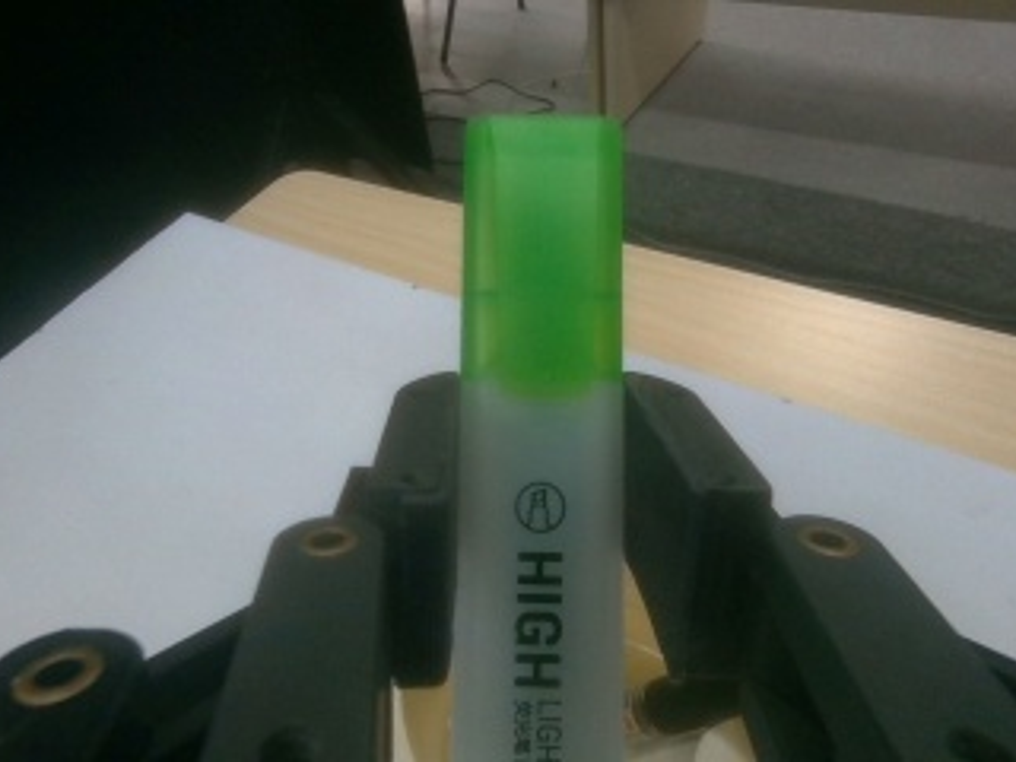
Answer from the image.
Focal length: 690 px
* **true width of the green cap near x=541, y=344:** 1.9cm
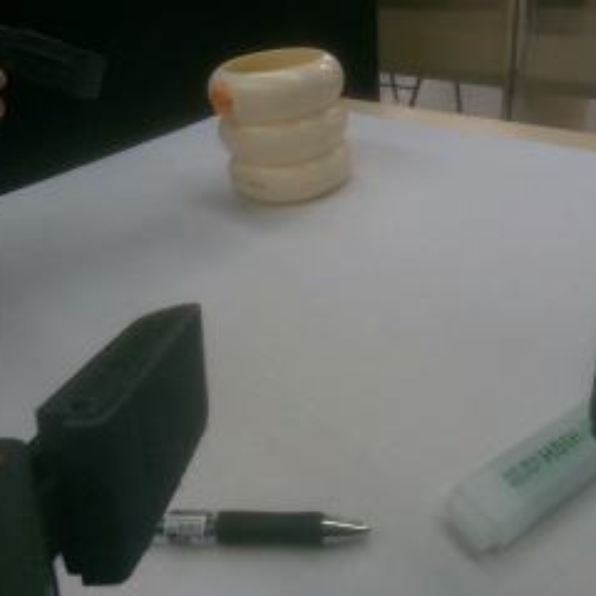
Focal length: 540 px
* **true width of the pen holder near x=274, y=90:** 9.4cm
